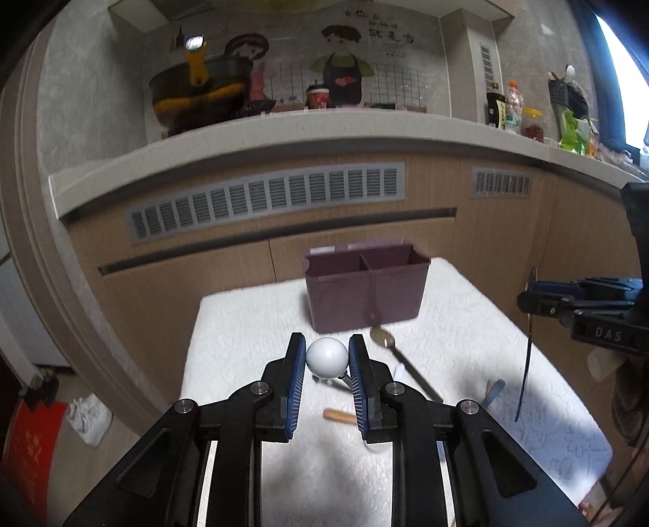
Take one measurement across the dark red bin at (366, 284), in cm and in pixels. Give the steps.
Actual size ≈ 13.3 cm
Edge pixels: (364, 242), (373, 325)
Size in the image = √((373 - 364)² + (325 - 242)²) = 83 px
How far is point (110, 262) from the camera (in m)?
0.414
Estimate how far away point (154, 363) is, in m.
0.575
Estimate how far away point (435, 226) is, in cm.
54.0
